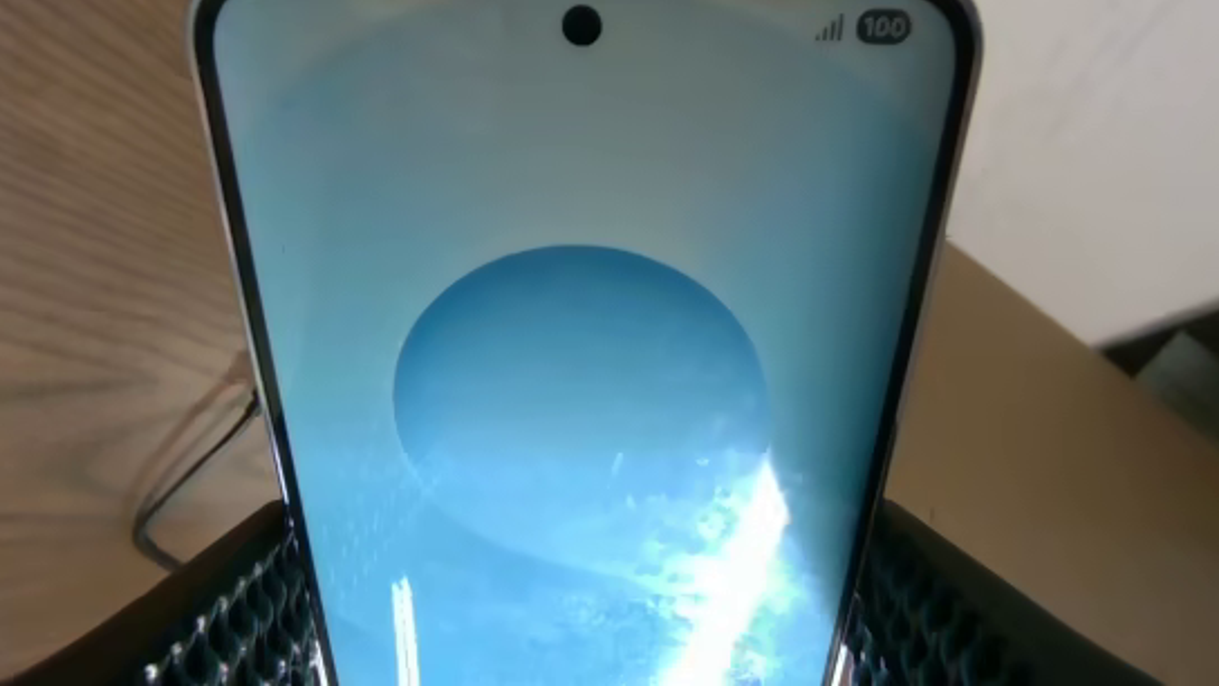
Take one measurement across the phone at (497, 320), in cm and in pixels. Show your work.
True size ≈ 7.1 cm
Opposite edges: (247, 320), (917, 320)
Apparent size = 917 - 247 = 670 px
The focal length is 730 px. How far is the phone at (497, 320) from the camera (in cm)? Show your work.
Depth = focal length × true size / apparent size = 730 × 7.1 / 670 = 7.7 cm
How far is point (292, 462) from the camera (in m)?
0.085
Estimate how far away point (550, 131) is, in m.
0.070
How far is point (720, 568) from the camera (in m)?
0.090
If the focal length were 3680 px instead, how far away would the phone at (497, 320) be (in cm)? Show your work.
Depth = focal length × true size / apparent size = 3680 × 7.1 / 670 = 39.0 cm
